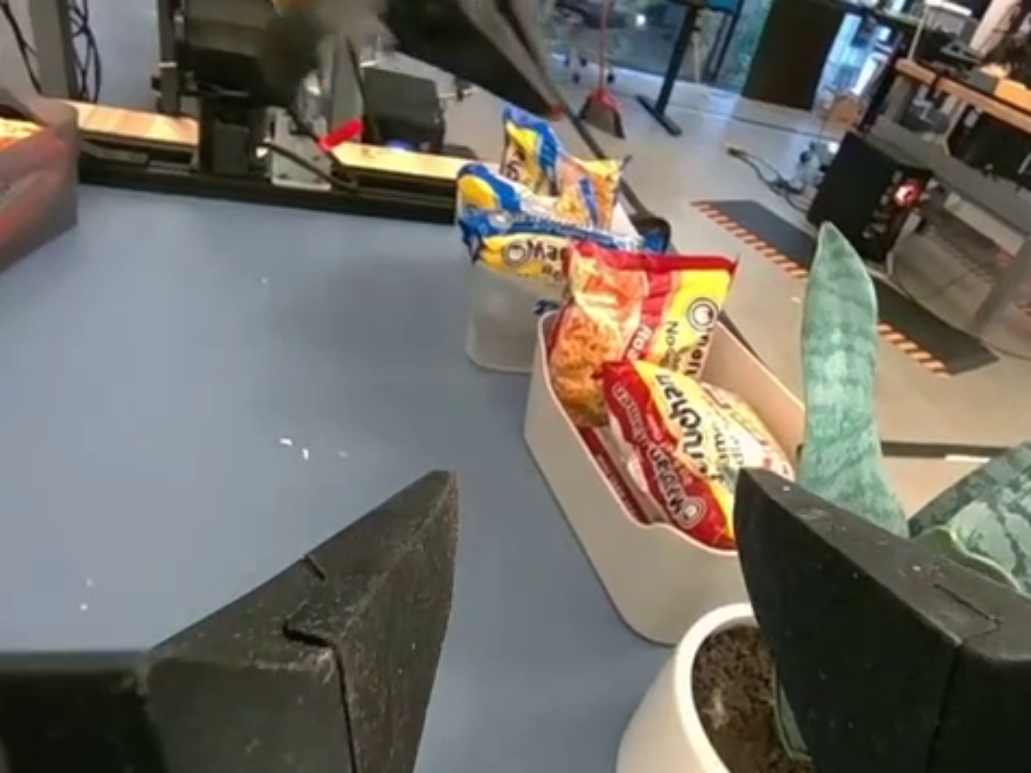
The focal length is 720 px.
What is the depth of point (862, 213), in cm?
300.2
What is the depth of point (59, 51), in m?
1.325
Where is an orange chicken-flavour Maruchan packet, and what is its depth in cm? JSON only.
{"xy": [645, 296], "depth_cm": 41.1}
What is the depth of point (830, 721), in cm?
8.1
